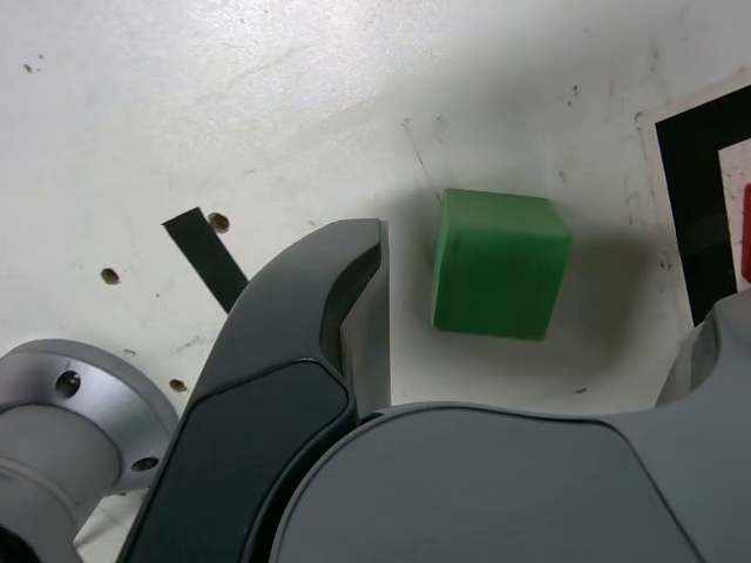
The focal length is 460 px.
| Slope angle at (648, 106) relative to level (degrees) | 0 deg |
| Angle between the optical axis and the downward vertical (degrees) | 29 deg |
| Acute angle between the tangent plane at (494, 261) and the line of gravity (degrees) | 87 deg |
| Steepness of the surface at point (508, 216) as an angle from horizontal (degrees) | 89 deg |
